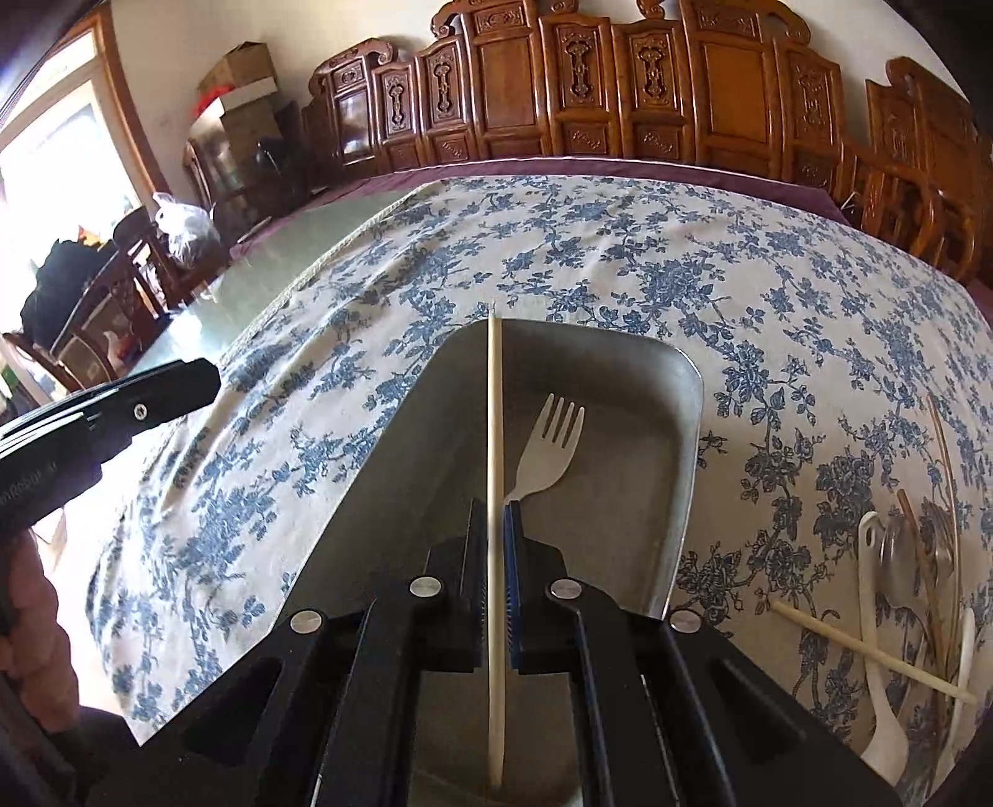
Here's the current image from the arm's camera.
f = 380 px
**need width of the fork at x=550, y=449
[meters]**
0.023 meters

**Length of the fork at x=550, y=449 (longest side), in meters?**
0.052 meters

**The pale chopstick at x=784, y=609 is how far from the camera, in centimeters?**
11.8 centimeters

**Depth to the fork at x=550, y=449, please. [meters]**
0.187 meters

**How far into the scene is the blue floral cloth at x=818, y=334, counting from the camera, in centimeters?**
20.8 centimeters

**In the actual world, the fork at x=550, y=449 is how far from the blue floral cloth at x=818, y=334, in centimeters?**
23.5 centimeters

